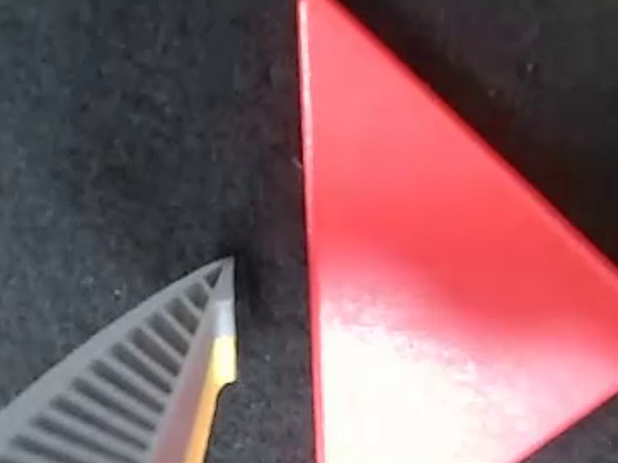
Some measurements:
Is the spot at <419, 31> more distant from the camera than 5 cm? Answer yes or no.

yes

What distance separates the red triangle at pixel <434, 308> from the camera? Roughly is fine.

Roughly 11 cm.

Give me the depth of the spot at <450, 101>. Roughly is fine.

Maybe 10 cm.

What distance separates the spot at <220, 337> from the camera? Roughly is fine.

It's roughly 11 cm from the lens.

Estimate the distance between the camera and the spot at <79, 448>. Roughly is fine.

Its depth is about 9 cm.

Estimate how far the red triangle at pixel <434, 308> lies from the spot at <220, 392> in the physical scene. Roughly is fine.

My estimate is 4 cm.

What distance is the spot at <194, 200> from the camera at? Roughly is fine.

Around 11 cm.

